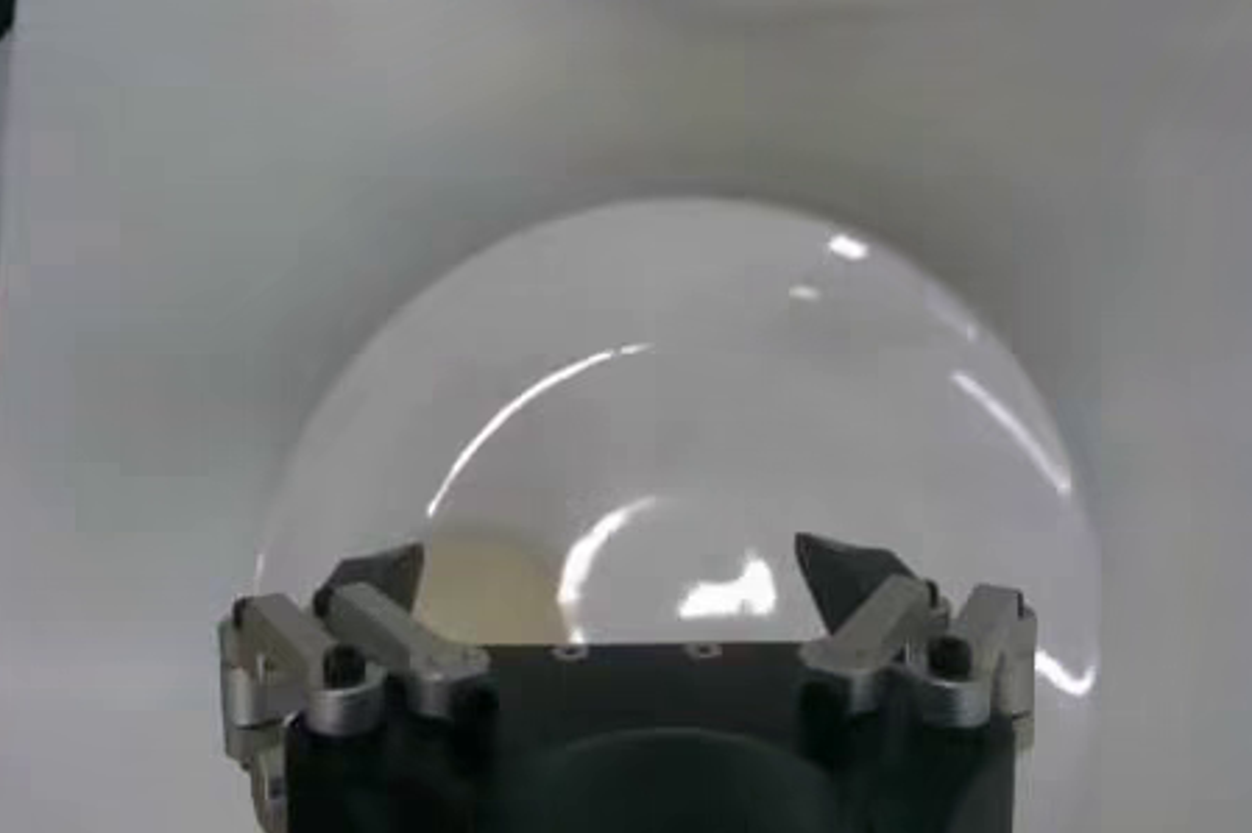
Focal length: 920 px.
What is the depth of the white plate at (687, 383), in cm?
33.7
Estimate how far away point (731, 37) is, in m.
0.351
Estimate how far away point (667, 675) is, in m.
0.157
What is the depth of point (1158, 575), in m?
0.376
